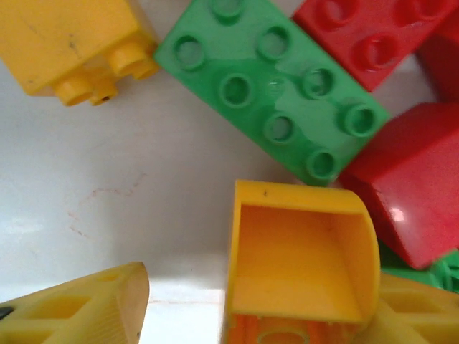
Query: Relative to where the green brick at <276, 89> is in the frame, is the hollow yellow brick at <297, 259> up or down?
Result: down
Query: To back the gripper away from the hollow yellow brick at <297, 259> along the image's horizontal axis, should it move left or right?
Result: left
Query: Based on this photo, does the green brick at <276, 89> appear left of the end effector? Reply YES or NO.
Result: NO
